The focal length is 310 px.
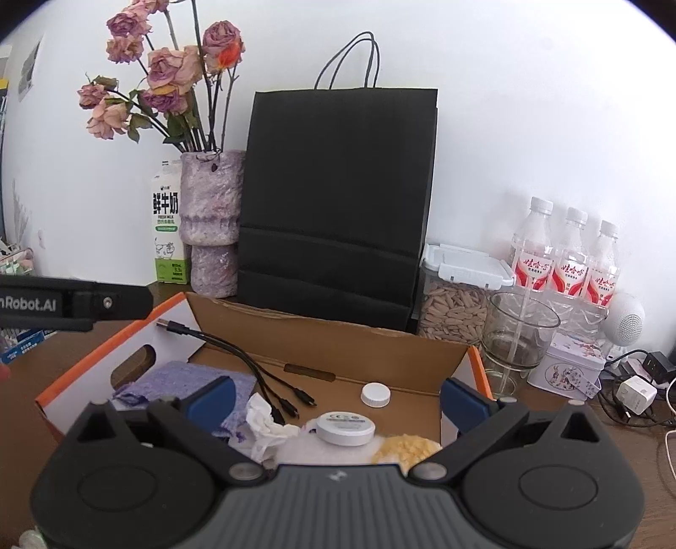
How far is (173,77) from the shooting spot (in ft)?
0.922

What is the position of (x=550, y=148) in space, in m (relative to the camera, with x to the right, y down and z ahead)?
(0.309, -0.230, 0.341)

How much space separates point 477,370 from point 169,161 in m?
0.596

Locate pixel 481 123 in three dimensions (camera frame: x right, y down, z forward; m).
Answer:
(0.205, -0.263, 0.367)

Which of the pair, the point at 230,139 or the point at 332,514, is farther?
the point at 230,139

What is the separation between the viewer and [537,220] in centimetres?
35.7

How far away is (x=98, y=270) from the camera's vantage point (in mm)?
809

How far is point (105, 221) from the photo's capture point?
712mm

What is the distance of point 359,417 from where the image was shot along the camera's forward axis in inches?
8.45

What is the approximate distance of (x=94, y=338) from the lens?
354 millimetres

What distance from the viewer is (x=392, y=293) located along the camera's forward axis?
39.0cm

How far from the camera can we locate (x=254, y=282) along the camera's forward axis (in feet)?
1.491

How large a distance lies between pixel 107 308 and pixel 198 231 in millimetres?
354

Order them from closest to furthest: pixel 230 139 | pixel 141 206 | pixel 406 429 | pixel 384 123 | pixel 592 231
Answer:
pixel 406 429 → pixel 384 123 → pixel 592 231 → pixel 230 139 → pixel 141 206

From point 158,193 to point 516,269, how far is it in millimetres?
600

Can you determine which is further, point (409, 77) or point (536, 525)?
point (409, 77)

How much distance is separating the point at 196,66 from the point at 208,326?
13.72 inches

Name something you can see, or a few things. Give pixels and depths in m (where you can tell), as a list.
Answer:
- white round case (344,428): 0.200 m
- purple cloth pouch (177,380)
- black USB cable (253,368)
- glass (517,338)
- seed jar (458,304): 0.368 m
- white bottle cap (375,394): 0.312 m
